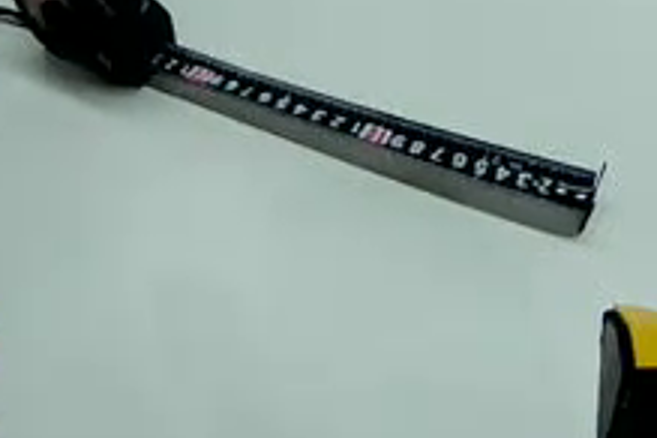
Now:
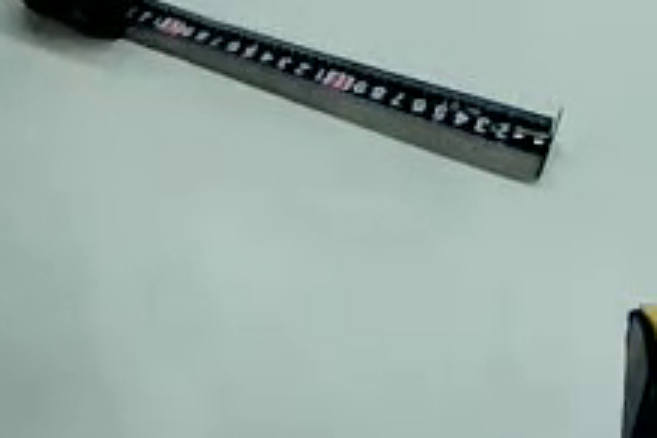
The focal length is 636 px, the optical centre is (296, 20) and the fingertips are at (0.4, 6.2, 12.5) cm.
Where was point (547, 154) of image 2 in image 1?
[591, 209]
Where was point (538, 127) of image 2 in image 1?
[581, 182]
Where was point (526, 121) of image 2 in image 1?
[569, 176]
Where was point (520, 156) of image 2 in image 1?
[563, 211]
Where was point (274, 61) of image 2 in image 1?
[307, 113]
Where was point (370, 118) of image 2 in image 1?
[408, 173]
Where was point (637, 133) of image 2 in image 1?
out of view
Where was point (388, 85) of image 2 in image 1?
[427, 139]
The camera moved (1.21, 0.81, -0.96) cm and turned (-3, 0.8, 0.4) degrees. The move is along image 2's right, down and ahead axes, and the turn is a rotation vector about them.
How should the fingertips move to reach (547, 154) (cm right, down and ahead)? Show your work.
Match in image 1: (591, 209)
Lens distortion: too large to triangulate
Estimated depth ~ 25.0 cm
Right of the camera ~ 10.6 cm
Down from the camera ~ 5.7 cm
From the fingertips = (right, down, depth) - fingertips = (10.6, 5.7, 25.0) - (0.4, 6.2, 12.5) = (10.2, -0.5, 12.5) cm
Would closing now pinch that exact spot? no
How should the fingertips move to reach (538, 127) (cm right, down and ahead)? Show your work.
Match in image 1: (581, 182)
Lens distortion: too large to triangulate
Estimated depth ~ 25.8 cm
Right of the camera ~ 10.4 cm
Down from the camera ~ 4.6 cm
From the fingertips = (right, down, depth) - fingertips = (10.4, 4.6, 25.8) - (0.4, 6.2, 12.5) = (10.0, -1.6, 13.3) cm
Would closing now pinch that exact spot? no
